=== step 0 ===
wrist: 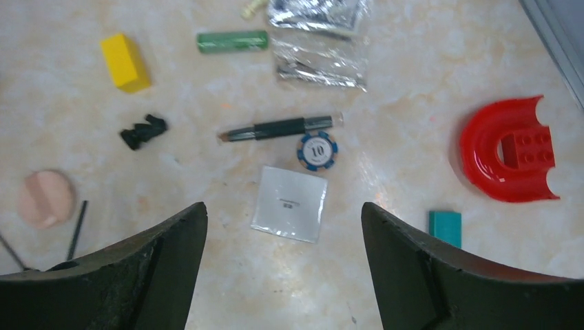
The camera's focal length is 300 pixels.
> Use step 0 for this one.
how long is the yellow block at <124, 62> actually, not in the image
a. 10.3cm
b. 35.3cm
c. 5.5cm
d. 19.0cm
c
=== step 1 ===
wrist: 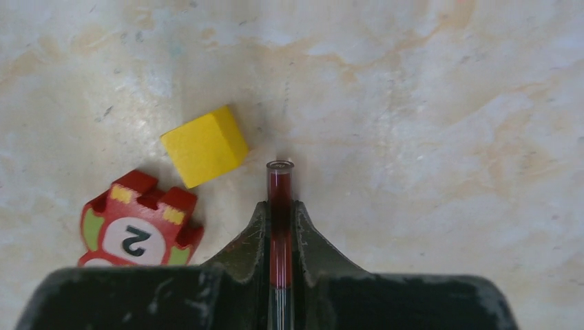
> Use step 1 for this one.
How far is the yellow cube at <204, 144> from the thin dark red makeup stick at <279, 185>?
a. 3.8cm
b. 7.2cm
a
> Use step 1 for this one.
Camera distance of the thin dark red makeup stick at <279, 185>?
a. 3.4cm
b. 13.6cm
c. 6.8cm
b
